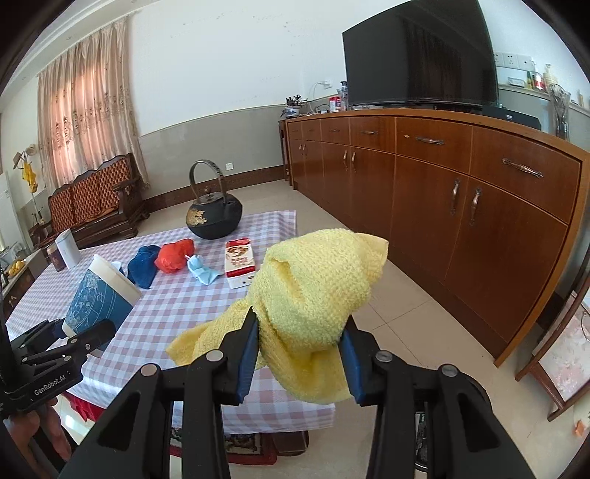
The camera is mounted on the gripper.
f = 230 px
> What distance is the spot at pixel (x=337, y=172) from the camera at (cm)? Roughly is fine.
138 cm
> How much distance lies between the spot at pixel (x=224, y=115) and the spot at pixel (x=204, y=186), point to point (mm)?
906 mm
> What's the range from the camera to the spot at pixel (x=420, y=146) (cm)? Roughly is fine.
70 cm
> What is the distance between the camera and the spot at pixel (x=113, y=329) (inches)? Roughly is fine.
6 in
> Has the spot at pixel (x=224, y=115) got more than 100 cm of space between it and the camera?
Yes
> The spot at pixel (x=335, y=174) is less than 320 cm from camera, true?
Yes
